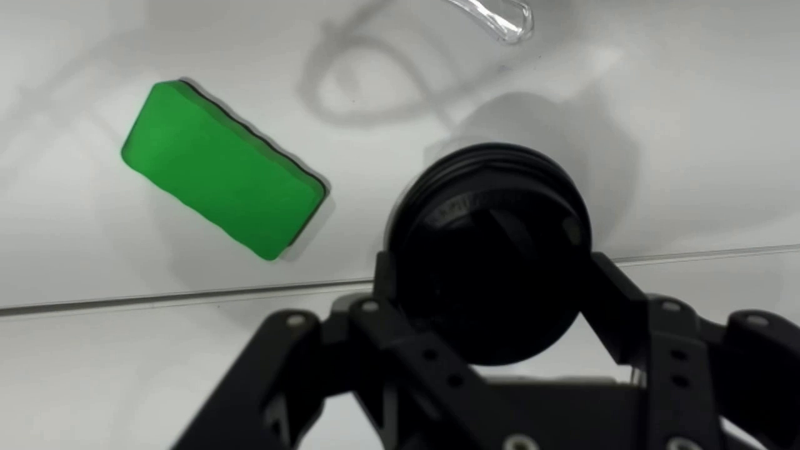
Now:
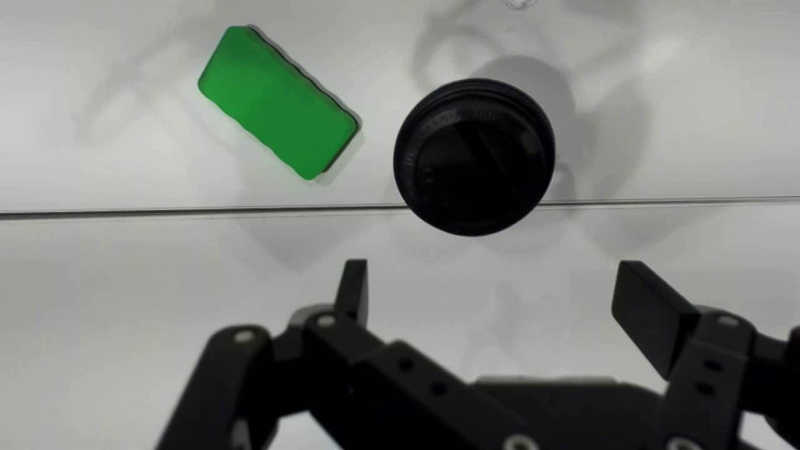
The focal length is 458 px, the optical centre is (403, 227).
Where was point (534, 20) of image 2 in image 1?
[529, 57]
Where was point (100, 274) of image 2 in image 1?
[17, 382]
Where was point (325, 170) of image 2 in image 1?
[289, 245]
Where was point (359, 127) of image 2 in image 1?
[327, 192]
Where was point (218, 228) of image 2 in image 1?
[161, 318]
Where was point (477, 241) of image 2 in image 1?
hidden
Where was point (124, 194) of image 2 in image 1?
[39, 286]
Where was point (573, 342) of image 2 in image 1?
hidden
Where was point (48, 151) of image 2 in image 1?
out of view
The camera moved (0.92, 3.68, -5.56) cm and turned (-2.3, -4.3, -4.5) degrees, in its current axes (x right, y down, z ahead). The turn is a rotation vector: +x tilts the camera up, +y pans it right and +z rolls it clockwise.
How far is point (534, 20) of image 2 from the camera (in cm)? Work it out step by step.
In image 1: (529, 57)
Lens distortion: small
Without the rotation = (529, 57) rotated by (2.3, 4.3, 4.5) degrees = (584, 43)
Disparity in x = 584 - 534 = 50 px
Pixels from centre = 584 - 403 = 181 px
Depth = (focal length × move right - pixels from centre × move ahead) / disparity = (458 × 0.92 - 181 × (-5.56)) / 50 = (421.36 - (-1006.36)) / 50 = 1427.72 / 50 = 28.6 cm
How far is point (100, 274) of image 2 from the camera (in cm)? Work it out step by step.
In image 1: (17, 382)
Lens distortion: small
Without the rotation = (17, 382) rotated by (2.3, 4.3, 4.5) degrees = (67, 326)
Disparity in y = 326 - 274 = 52 px
Pixels from centre = 326 - 227 = 99 px
Depth = (focal length × move down - pixels from centre × move ahead) / disparity = (458 × 3.68 - 99 × (-5.56)) / 52 = (1685.44 - (-550.44)) / 52 = 2235.88 / 52 = 43.0 cm
